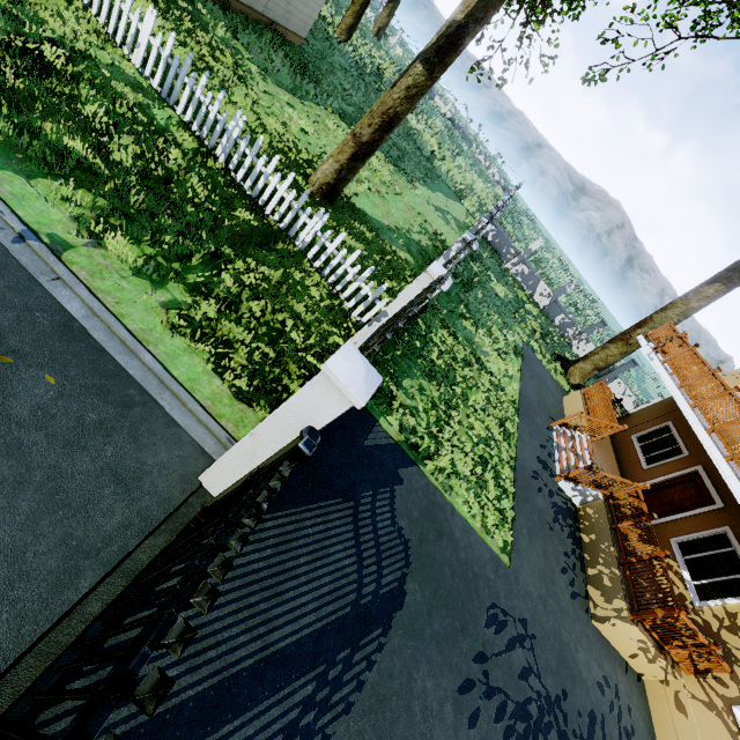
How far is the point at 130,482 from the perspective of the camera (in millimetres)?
3656

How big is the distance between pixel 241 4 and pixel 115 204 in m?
12.1

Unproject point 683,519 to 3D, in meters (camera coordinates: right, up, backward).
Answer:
(9.10, -4.34, -10.73)

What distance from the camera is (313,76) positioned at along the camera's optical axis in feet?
48.2

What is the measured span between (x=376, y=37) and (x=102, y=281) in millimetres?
45005

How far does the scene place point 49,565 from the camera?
2982 mm

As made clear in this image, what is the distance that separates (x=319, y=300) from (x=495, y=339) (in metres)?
9.16

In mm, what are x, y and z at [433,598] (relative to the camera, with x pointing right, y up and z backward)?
(945, -3426, -5551)

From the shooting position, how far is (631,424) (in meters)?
15.1

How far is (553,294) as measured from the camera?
74.8 ft

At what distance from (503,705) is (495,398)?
7.17 m

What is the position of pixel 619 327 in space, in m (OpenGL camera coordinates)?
(47.65, 8.07, -70.75)

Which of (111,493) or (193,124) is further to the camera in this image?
(193,124)

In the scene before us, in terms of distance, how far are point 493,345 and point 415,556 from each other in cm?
959

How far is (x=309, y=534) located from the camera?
4.72 meters

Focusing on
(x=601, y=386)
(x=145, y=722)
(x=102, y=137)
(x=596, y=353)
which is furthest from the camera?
(x=596, y=353)

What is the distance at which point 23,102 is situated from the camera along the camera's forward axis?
4.99 m

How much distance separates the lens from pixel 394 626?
4.88 metres

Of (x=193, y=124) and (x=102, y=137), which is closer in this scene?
(x=102, y=137)

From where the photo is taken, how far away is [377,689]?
4.29 metres

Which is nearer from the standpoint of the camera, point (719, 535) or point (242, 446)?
point (242, 446)

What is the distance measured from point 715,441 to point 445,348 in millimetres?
7269

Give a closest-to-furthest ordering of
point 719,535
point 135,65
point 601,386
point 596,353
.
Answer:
1. point 135,65
2. point 719,535
3. point 601,386
4. point 596,353
